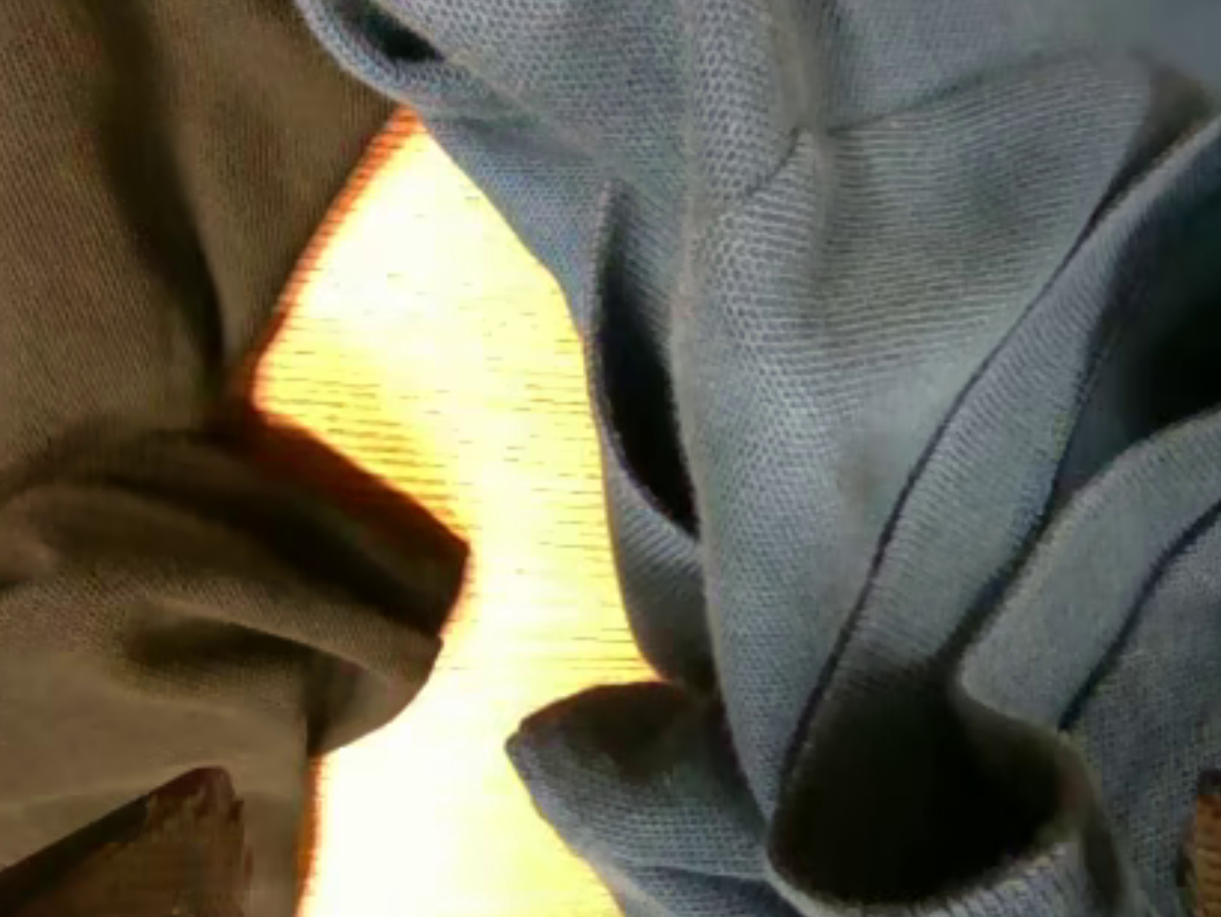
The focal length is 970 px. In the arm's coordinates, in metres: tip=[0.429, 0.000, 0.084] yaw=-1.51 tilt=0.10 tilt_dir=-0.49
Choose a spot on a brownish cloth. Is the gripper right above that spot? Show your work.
Brownish cloth: pixel (81, 611)
Going straight down, the gripper lands at: (693, 474)
Error right in the picture ~ -0.091 m
Error up in the picture ~ -0.006 m
Picture right, in the arm's axes = (cos(yaw), sin(yaw)) = (cos(-1.51), sin(-1.51)) = (0.061, -0.998)
Picture up, in the arm's axes = (-sin(yaw), cos(yaw)) = (0.998, 0.061)
Move = error right * picture right + error up * picture up = -0.091 * (0.061, -0.998) + (-0.006) * (0.998, 0.061) = (-0.012, 0.090) m
New position = tip + move = (0.429, 0.000) + (-0.012, 0.090) = (0.417, 0.090) m
Length of the move = sqrt((-0.012)**2 + 0.090**2) = 0.091 m
Lined up (within 0.02 m)? 0.091 >= 0.02, so no
